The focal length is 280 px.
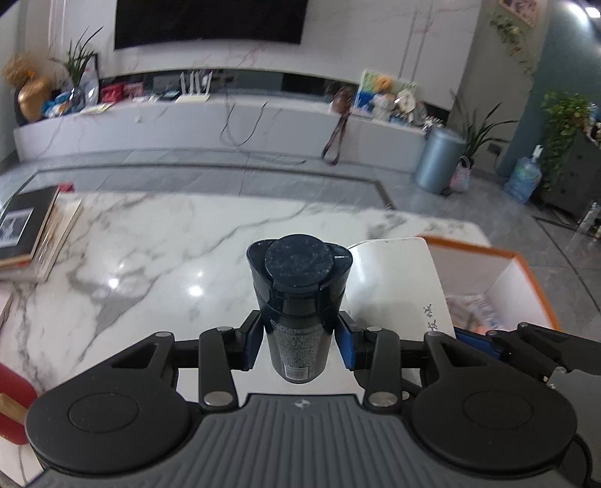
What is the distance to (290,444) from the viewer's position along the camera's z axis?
0.045 metres

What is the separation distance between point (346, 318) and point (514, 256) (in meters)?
0.405

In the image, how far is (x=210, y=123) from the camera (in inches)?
56.90

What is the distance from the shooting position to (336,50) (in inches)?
54.83

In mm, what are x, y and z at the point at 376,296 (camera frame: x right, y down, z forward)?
(43, 26, 155)

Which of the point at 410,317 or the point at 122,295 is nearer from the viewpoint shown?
the point at 410,317

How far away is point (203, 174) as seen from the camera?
1.360 meters

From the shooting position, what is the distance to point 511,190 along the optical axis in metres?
1.971

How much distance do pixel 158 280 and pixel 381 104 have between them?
65.82 inches

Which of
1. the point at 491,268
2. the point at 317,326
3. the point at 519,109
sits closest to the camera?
the point at 317,326

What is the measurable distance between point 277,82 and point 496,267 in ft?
5.535

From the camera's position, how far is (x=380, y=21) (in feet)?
4.092

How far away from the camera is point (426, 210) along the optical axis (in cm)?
143.6

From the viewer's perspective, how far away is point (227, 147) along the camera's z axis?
5.126 feet

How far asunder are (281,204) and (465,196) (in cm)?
168.3

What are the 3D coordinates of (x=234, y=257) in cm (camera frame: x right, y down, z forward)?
(-10.2, 1.1, 41.8)

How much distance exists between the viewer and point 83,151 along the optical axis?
1.404 meters

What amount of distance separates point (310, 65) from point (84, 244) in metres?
1.628

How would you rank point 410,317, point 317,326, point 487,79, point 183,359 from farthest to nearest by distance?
1. point 487,79
2. point 410,317
3. point 317,326
4. point 183,359

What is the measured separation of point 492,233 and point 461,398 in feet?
5.781

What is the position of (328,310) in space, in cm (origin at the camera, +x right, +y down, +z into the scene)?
(1.1, 2.4, 10.9)

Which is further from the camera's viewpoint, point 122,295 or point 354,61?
point 354,61

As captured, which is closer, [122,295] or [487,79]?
[122,295]
